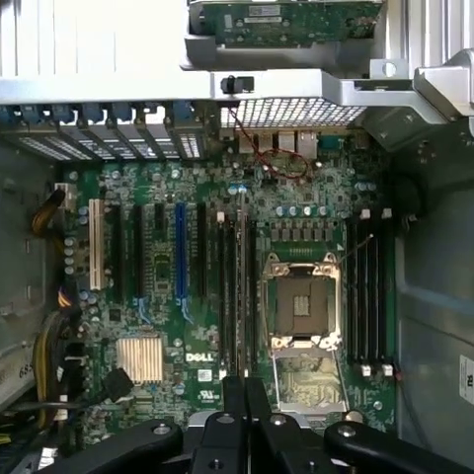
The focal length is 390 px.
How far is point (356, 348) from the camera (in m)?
0.378
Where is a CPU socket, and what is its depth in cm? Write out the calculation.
Pixel: (301, 293)
Edge pixels: (301, 263), (301, 348)
Size in the image = 348 - 263 = 85 px
Actual size ≈ 8.3 cm
Distance from the camera = focal length · actual size / size in the image = 390 · 8.3 / 85 = 38.1 cm
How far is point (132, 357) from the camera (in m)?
0.375
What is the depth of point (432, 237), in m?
0.313
